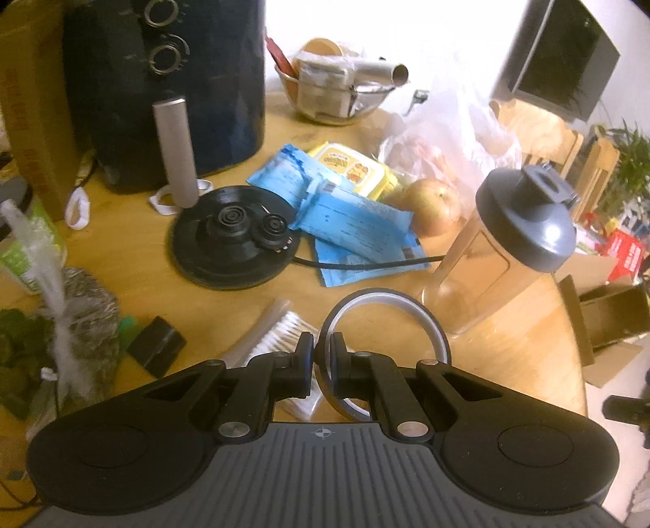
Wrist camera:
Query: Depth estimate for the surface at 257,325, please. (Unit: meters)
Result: The depth is 0.281 m.
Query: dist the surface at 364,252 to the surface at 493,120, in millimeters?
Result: Straight line: 333 mm.
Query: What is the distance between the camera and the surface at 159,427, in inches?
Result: The depth is 2.2 in.
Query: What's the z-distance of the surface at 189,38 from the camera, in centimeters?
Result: Depth: 21.7 cm.
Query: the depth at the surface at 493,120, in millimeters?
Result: Its depth is about 391 mm.
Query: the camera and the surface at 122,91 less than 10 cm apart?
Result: No.
